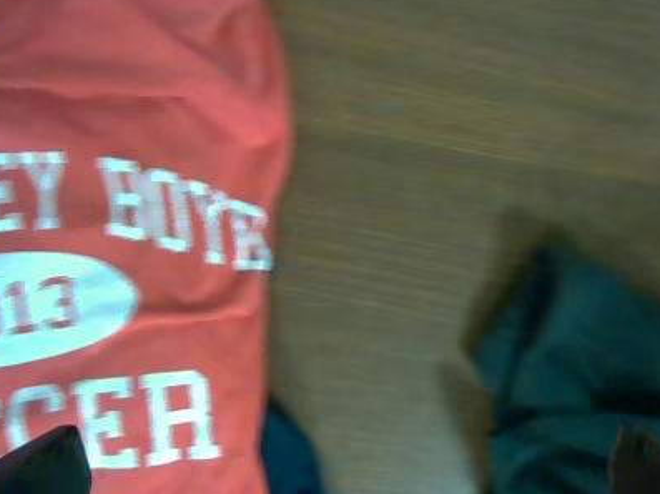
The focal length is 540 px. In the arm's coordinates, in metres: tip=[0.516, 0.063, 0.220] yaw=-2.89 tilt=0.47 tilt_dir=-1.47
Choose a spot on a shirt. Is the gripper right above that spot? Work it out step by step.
Shirt: pixel (54, 145)
Spot straight below the gripper: (321, 321)
Error right in the image ≈ -0.141 m
Error up in the image ≈ 0.094 m
Image right, in the arm's axes = (cos(yaw), sin(yaw)) = (cos(-2.89), sin(-2.89)) = (-0.969, -0.249)
Image up, in the arm's axes = (-sin(yaw), cos(yaw)) = (0.249, -0.969)
Move = error right × image right + error up × image up = -0.141 × (-0.969, -0.249) + 0.094 × (0.249, -0.969) = (0.160, -0.056) m
Goal = tip + move = (0.516, 0.063) + (0.160, -0.056) = (0.676, 0.007) m
Distance to move = √(0.160² + (-0.056)²) = 0.170 m
Lined up (within 0.02 m)? 0.170 ≥ 0.02, so no
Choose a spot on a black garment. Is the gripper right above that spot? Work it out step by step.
Black garment: pixel (595, 361)
Spot straight below the gripper: (321, 321)
Error right in the image ≈ 0.168 m
Error up in the image ≈ -0.024 m
Image right, in the arm's axes = (cos(yaw), sin(yaw)) = (cos(-2.89), sin(-2.89)) = (-0.969, -0.249)
Image up, in the arm's axes = (-sin(yaw), cos(yaw)) = (0.249, -0.969)
Move = error right × image right + error up × image up = 0.168 × (-0.969, -0.249) + (-0.024) × (0.249, -0.969) = (-0.169, -0.019) m
Goal = tip + move = (0.516, 0.063) + (-0.169, -0.019) = (0.347, 0.044) m
Distance to move = √((-0.169)² + (-0.019)²) = 0.170 m
Lined up (within 0.02 m)? 0.170 ≥ 0.02, so no
